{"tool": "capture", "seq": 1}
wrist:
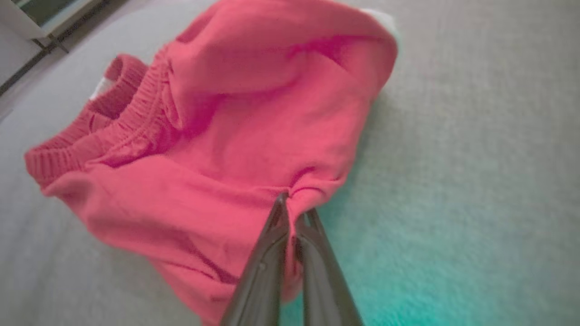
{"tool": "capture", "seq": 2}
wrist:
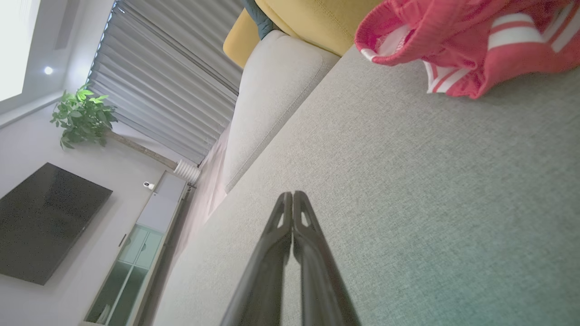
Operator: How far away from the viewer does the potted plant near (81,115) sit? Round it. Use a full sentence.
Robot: From the viewpoint of this photo, the potted plant near (81,115) is 280 cm away.
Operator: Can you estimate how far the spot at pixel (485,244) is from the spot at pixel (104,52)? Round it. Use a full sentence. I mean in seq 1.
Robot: The direct distance between the spot at pixel (104,52) and the spot at pixel (485,244) works out to 50 cm.
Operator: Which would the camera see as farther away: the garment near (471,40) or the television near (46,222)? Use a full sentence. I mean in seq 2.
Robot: Between the garment near (471,40) and the television near (46,222), the more distant from the lens is the television.
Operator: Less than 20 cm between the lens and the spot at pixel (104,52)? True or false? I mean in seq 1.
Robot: False.
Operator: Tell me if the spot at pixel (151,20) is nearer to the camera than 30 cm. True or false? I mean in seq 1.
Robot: False.
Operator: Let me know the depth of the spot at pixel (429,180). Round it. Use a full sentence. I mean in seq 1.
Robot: The spot at pixel (429,180) has a depth from the camera of 11 cm.
